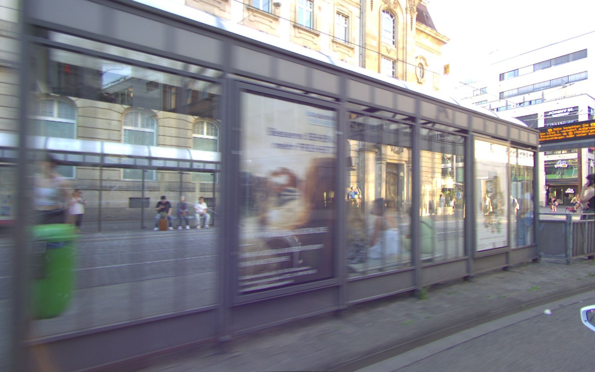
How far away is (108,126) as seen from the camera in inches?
571

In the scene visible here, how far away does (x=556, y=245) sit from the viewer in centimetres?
585

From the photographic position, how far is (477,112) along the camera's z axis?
193 inches

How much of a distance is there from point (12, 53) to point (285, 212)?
7.19 feet

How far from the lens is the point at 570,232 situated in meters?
6.16

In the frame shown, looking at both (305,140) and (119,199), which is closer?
(305,140)

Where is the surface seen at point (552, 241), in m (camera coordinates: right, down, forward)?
(5.03, 1.03, 6.07)

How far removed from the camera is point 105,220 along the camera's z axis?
541 inches

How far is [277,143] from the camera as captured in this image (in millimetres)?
2896

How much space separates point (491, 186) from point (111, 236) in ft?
32.3

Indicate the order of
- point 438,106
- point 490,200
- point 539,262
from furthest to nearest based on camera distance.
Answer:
point 539,262
point 490,200
point 438,106

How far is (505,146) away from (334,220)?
4.14 metres

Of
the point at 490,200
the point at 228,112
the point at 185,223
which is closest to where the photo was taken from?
the point at 228,112

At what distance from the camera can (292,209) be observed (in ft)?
9.85

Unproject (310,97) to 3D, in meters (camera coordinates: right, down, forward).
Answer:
(0.11, -0.88, 3.07)

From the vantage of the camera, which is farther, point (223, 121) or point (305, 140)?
point (305, 140)

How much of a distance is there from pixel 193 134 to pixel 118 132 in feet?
12.0

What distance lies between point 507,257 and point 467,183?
5.94 feet

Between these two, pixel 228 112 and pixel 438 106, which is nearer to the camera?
pixel 228 112

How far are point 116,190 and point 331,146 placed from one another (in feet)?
47.2

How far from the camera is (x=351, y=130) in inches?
198

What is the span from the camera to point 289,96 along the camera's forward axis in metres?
2.87

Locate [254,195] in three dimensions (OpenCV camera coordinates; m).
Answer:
(-0.42, 0.07, 2.78)
